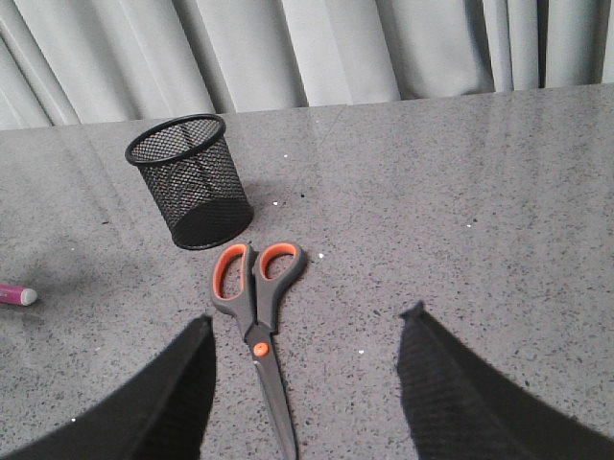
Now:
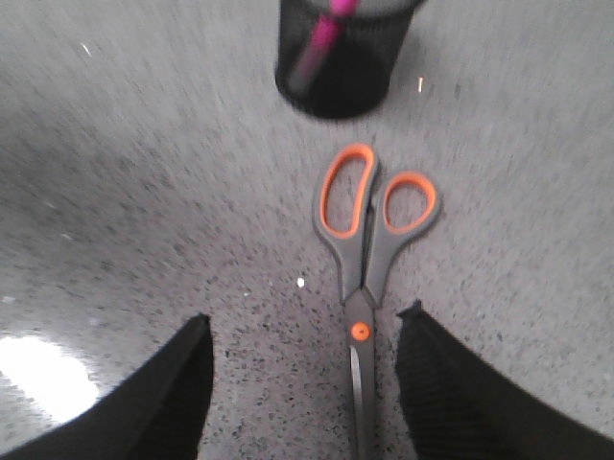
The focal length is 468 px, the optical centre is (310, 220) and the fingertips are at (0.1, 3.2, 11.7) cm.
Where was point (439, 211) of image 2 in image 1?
[305, 259]
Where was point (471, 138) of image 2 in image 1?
[319, 215]
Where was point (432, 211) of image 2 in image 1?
[295, 257]
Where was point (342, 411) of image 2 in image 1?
[262, 412]
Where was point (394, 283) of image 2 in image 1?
[285, 314]
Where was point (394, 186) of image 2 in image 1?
[267, 257]
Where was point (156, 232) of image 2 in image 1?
[96, 360]
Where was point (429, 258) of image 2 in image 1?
[307, 289]
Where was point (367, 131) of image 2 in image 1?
[245, 240]
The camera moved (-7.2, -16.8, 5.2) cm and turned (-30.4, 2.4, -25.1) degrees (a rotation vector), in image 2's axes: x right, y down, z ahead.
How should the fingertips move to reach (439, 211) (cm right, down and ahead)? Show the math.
Match in image 1: (305, 259)
Lens distortion: small
Corrected for the turn = (305, 259) rotated by (30.4, -2.4, 25.1) degrees = (325, -7)
Parallax in y = -7 - 211 = -218 px
Pixels from centre = -7 - 220 = -227 px
Depth = (focal length · move down - pixels from centre · move ahead) / parallax = (468 · (-16.8) - (-227) · 5.2) / (-218) = (-7862.4 - (-1180.4)) / (-218) = -6682 / (-218) = 30.7 cm
Right of the camera = (x - centre x) · depth / focal length = (439 - 310) · 30.7 / 468 = 8.5 cm
Down from the camera = (y - centre y) · depth / focal length = (211 - 220) · 30.7 / 468 = -0.6 cm
From the fingertips = (right, down, depth) - fingertips = (8.5, -0.6, 30.7) - (0.1, 3.2, 11.7) = (8.4, -3.8, 19.0) cm
Would the fingertips close on that exact spot? no
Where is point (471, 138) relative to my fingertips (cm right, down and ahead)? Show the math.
Match in image 1: (319, 215)
Lens distortion: small
Corrected for the turn = (319, 215) rotated by (30.4, -2.4, 25.1) degrees = (362, -51)
Parallax in y = -51 - 138 = -189 px
Pixels from centre = -51 - 220 = -271 px
Depth = (focal length · move down - pixels from centre · move ahead) / parallax = (468 · (-16.8) - (-271) · 5.2) / (-189) = (-7862.4 - (-1409.2)) / (-189) = -6453.2 / (-189) = 34.1 cm
Right of the camera ≈ 11.6 cm
Down from the camera ≈ -5.9 cm
From the fingertips = (right, down, depth) - fingertips = (11.6, -5.9, 34.1) - (0.1, 3.2, 11.7) = (11.5, -9.1, 22.4) cm
Would the fingertips close on that exact spot? no
